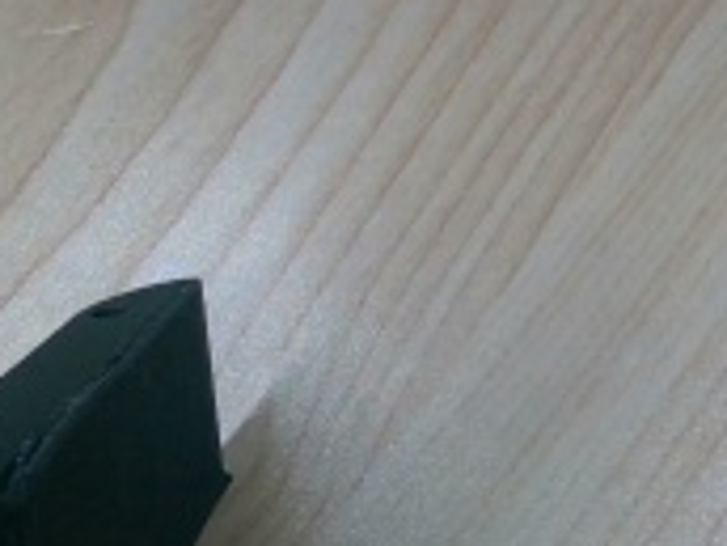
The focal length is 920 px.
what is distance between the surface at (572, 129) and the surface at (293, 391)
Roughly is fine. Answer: 5 cm.
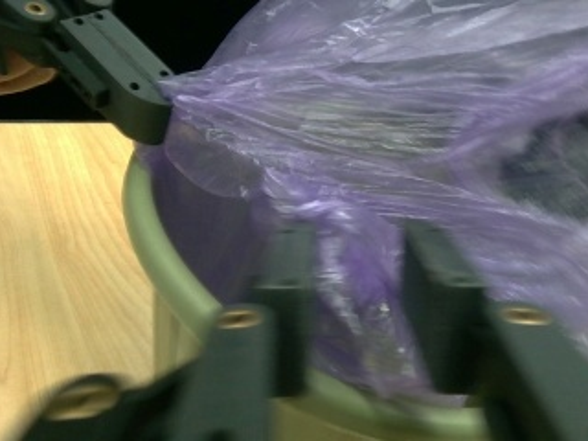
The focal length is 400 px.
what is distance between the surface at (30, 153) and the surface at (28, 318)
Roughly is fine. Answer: 22 cm.
